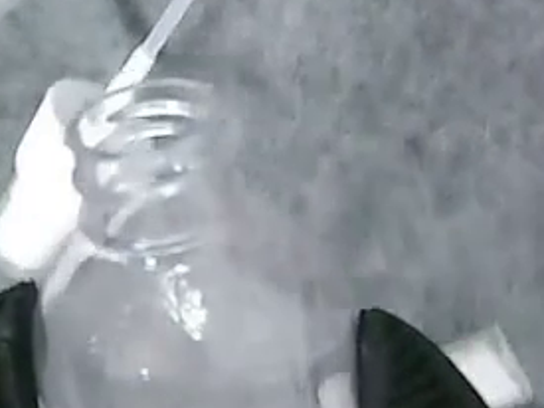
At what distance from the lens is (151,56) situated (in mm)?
180

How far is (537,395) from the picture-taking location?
0.222m

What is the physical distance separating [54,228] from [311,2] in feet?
0.226

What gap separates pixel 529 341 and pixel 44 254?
11.3cm

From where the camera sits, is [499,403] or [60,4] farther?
[499,403]

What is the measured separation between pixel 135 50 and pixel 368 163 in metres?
0.055

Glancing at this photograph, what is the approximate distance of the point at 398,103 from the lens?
0.186m

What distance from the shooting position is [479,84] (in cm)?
18.6

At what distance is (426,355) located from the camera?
123 mm

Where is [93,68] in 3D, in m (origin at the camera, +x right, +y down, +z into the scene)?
(-0.037, -0.028, 0.181)

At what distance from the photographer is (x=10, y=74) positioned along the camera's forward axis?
181 mm

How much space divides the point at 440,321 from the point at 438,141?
0.148 feet

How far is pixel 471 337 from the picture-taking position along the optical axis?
21.3 centimetres

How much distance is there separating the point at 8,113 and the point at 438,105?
9.0 centimetres

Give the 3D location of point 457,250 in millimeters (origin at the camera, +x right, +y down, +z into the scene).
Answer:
(41, 10, 203)

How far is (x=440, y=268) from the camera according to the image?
0.672ft

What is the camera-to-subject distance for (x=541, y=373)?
0.219m

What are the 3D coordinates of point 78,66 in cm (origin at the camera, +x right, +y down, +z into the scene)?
(-4.0, -2.8, 18.1)
